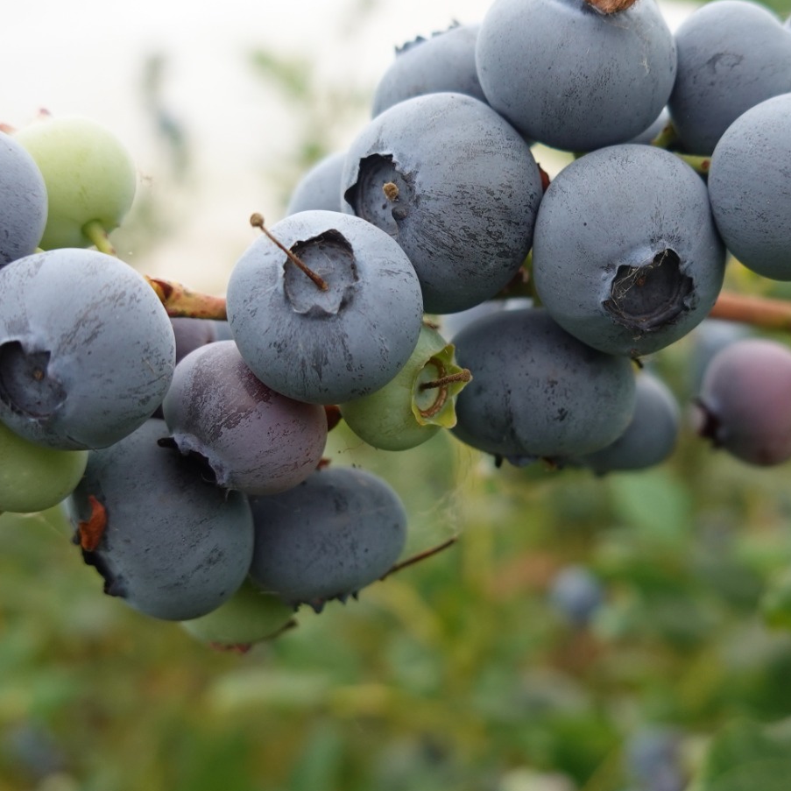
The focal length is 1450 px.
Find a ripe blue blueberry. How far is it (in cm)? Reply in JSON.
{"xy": [448, 194], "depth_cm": 11.0}
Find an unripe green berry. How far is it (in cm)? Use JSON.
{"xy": [6, 467], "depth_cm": 11.0}
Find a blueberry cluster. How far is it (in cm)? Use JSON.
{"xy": [359, 300], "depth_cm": 10.4}
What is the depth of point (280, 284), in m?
0.106
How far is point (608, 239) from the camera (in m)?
0.109
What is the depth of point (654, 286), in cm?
11.0
